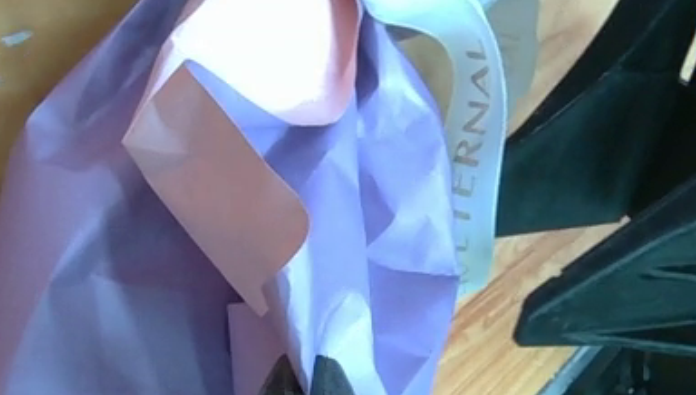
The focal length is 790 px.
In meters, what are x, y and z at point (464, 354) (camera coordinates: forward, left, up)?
(0.343, -0.051, -0.070)

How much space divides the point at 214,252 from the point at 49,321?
52 millimetres

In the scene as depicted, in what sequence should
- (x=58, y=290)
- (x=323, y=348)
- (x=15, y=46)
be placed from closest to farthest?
(x=323, y=348) → (x=58, y=290) → (x=15, y=46)

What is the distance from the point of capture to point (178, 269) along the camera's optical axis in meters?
0.188

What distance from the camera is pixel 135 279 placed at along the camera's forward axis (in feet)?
0.604

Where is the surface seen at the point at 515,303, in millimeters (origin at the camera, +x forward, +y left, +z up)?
(383, -81, -52)

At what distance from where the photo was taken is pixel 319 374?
128mm

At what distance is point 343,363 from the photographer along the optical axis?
14.8 centimetres

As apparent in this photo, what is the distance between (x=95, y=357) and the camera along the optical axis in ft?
0.591

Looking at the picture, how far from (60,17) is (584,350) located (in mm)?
337

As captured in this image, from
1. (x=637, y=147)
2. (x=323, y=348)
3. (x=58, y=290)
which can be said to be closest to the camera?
(x=323, y=348)

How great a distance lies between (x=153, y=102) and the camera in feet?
0.533

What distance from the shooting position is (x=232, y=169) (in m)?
0.150

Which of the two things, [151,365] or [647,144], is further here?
[647,144]

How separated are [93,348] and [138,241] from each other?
2.7 cm

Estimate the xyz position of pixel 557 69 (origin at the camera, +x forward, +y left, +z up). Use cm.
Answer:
(43.6, -11.2, 6.8)

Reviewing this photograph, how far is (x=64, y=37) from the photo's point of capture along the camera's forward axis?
20.7cm

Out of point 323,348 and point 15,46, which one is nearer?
point 323,348

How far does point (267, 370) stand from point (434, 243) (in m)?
0.063

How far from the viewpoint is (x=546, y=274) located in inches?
16.16

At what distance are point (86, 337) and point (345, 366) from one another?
6.8 centimetres

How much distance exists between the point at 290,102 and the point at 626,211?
150 millimetres

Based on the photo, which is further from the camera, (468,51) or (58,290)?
(468,51)
